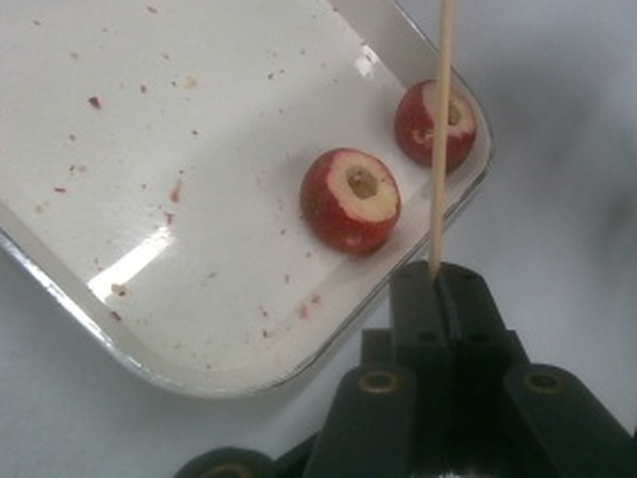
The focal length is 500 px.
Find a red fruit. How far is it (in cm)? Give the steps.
Pixel: (349, 187)
Edge pixels: (314, 163), (386, 235)
Apparent size = √((386 − 314)² + (235 − 163)²) = 102 px
Actual size ≈ 2.9 cm
Distance = focal length × actual size ÷ apparent size = 500 × 2.9 ÷ 102 = 14.2 cm
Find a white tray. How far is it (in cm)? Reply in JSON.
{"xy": [130, 192], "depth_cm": 12.4}
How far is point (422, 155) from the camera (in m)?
0.173
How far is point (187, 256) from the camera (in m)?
0.126
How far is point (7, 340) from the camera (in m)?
0.103
